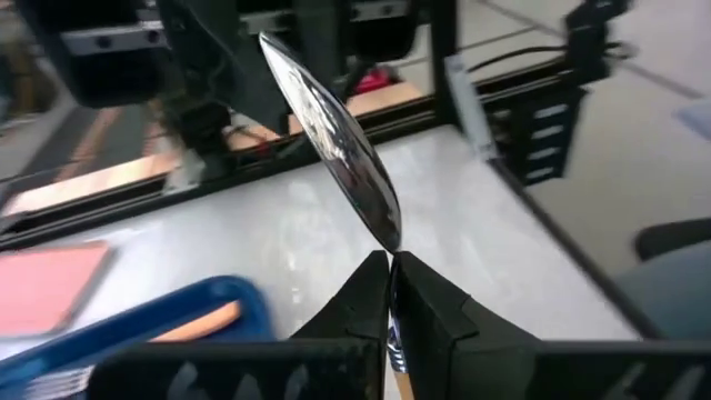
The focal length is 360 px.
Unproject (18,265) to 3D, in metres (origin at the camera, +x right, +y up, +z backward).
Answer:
(-0.467, -0.084, -0.489)

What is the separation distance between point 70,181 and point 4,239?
13.5cm

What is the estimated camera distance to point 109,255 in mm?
480

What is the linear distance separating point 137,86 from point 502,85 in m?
0.54

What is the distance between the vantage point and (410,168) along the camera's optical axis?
499 millimetres

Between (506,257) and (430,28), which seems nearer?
(506,257)

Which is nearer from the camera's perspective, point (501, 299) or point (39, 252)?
point (501, 299)

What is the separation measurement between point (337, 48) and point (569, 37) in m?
0.52

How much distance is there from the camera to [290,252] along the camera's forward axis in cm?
42.5

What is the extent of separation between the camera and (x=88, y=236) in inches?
20.41

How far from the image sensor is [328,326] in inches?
2.45

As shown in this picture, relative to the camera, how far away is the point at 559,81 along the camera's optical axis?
54.9cm

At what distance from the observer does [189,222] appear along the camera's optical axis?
0.50 metres

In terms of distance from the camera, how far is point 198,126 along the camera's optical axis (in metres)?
0.48

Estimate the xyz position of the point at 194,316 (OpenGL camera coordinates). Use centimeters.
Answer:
(-17.3, -11.9, -37.9)

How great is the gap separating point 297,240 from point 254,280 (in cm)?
6.8

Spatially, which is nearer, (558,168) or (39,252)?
(39,252)

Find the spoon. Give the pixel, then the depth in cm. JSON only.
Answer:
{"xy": [332, 140], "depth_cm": 9.1}
